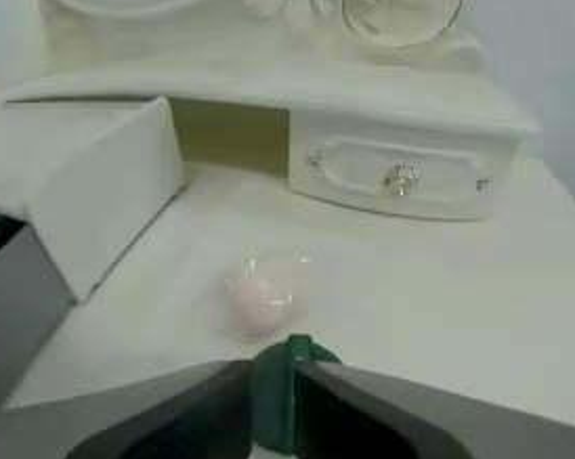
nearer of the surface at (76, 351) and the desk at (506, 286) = The surface at (76, 351)
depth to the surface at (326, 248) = 0.221 meters
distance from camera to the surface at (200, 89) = 0.228 meters
